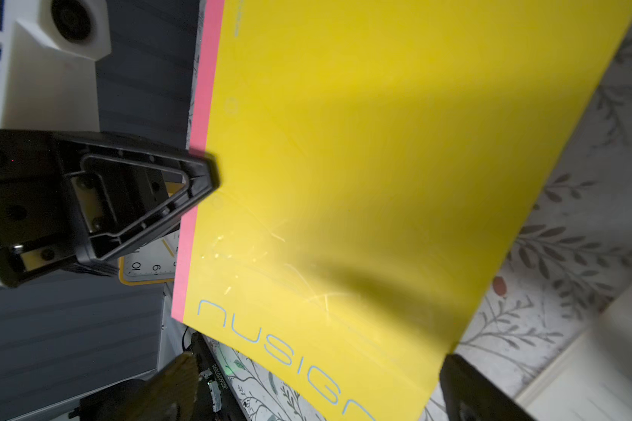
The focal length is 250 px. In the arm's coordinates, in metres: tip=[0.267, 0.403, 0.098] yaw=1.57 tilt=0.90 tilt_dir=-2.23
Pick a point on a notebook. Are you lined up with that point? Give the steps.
Notebook: at (361, 157)
Where the gripper would land if lowered vertically: (371, 342)
Offset right in the image ~ 0.008 m (as if seen from straight overhead; perspective puts the point's pixel left of the landing spot)
Offset up in the image ~ 0.075 m
Image right, in the arm's axes = (cos(yaw), sin(yaw)) = (cos(1.57), sin(1.57)) = (0.001, 1.000)
Image up, in the arm's axes = (-sin(yaw), cos(yaw)) = (-1.000, 0.001)
Move = offset right * image right + offset up * image up = 0.008 * (0.001, 1.000) + 0.075 * (-1.000, 0.001) = (-0.075, 0.008) m
New position = tip + move = (0.267, 0.403) + (-0.075, 0.008) = (0.192, 0.411) m
Length of the move = sqrt((-0.075)**2 + 0.008**2) = 0.075 m
Lined up (within 0.02 m)? 0.075 >= 0.02, so no
